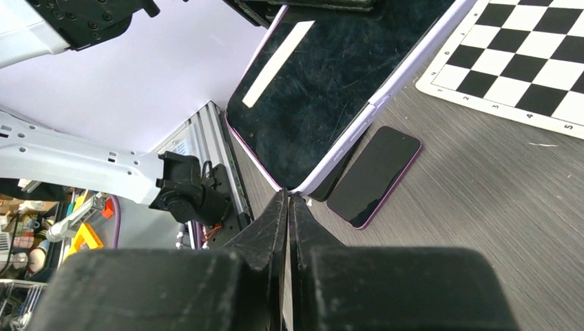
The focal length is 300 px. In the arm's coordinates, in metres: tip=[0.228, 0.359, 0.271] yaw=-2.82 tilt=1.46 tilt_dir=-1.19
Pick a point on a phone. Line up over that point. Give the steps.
Phone: at (361, 192)
Going straight down, the gripper lands at: (404, 284)
Error right in the image ≈ -0.033 m
Error up in the image ≈ 0.122 m
Image right, in the arm's axes = (cos(yaw), sin(yaw)) = (cos(-2.82), sin(-2.82)) = (-0.949, -0.316)
Image up, in the arm's axes = (-sin(yaw), cos(yaw)) = (0.316, -0.949)
Move = error right × image right + error up × image up = -0.033 × (-0.949, -0.316) + 0.122 × (0.316, -0.949) = (0.070, -0.105) m
Target = tip + move = (0.228, 0.359) + (0.070, -0.105) = (0.298, 0.254) m
Length of the move = √(0.070² + (-0.105)²) = 0.126 m
Already lined up (within 0.02 m)? 0.126 ≥ 0.02, so no
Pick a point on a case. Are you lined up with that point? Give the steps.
Case: at (439, 32)
Going straight down, the gripper lands at: (404, 284)
Error right in the image ≈ 0.084 m
Error up in the image ≈ 0.035 m
Image right, in the arm's axes = (cos(yaw), sin(yaw)) = (cos(-2.82), sin(-2.82)) = (-0.949, -0.316)
Image up, in the arm's axes = (-sin(yaw), cos(yaw)) = (0.316, -0.949)
Move = error right × image right + error up × image up = 0.084 × (-0.949, -0.316) + 0.035 × (0.316, -0.949) = (-0.069, -0.060) m
Target = tip + move = (0.228, 0.359) + (-0.069, -0.060) = (0.159, 0.299) m
Length of the move = √((-0.069)² + (-0.060)²) = 0.091 m
Lined up (within 0.02 m)? 0.091 ≥ 0.02, so no
